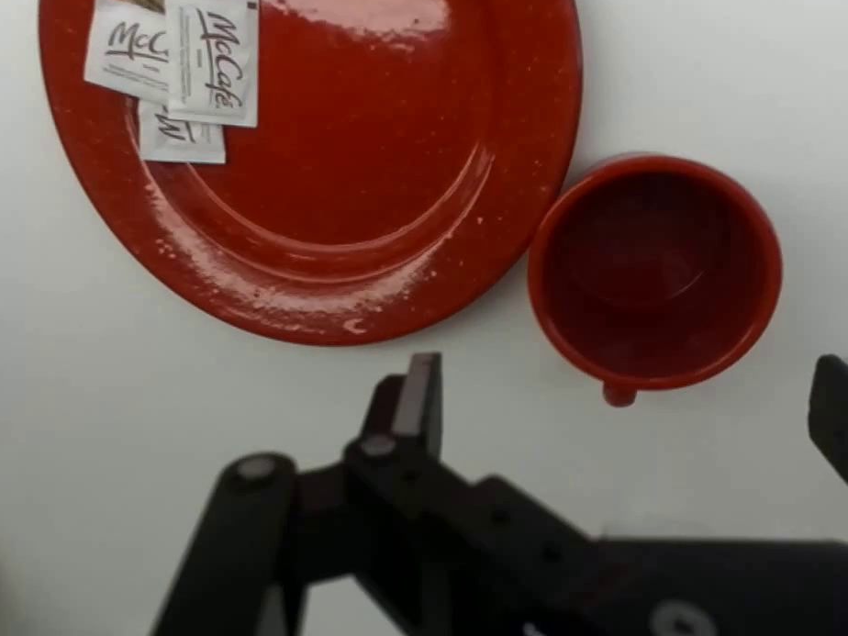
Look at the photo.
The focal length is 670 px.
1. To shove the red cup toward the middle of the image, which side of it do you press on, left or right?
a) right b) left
a
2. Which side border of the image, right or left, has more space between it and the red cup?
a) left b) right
a
